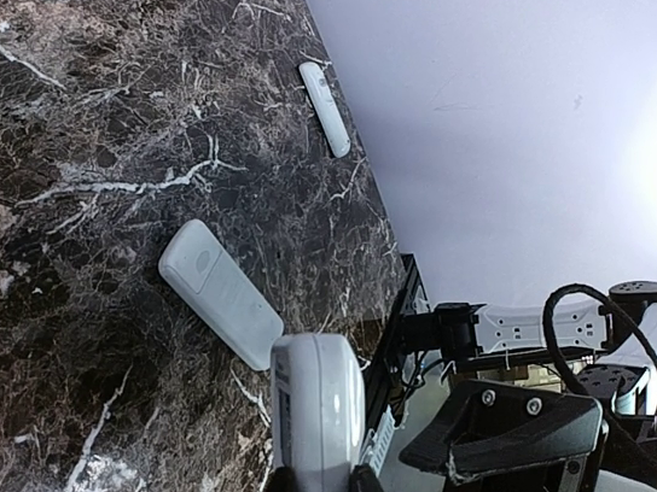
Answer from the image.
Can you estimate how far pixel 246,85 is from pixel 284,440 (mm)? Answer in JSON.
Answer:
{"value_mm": 398}
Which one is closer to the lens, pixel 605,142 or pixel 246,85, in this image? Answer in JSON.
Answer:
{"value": "pixel 246,85"}
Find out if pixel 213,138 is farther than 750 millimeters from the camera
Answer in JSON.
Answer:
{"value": false}
